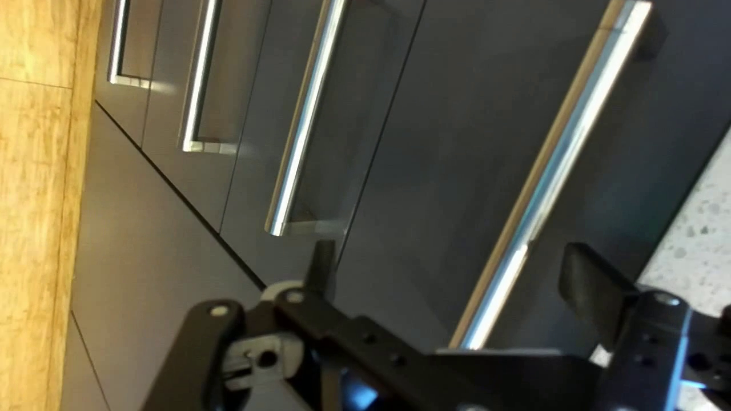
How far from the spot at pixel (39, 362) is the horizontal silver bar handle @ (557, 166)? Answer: roughly 117 cm
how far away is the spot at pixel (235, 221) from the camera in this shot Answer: roughly 39 cm
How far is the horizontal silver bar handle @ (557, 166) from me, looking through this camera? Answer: roughly 16 cm
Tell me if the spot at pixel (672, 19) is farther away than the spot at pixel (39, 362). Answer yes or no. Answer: no
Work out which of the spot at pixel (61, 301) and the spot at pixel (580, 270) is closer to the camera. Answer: the spot at pixel (580, 270)
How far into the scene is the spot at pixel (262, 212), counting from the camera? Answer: roughly 36 cm
